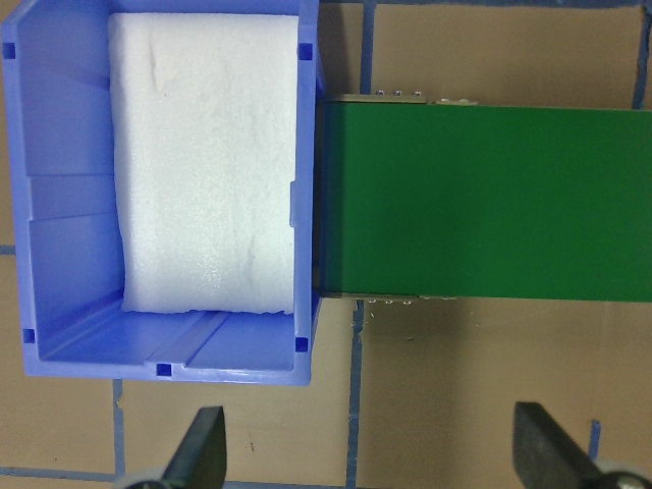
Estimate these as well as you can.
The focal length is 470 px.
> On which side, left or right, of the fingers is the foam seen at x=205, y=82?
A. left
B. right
A. left
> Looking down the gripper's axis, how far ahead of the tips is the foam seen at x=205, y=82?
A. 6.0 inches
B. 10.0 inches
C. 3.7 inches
B. 10.0 inches
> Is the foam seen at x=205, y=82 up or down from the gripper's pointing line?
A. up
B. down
A. up
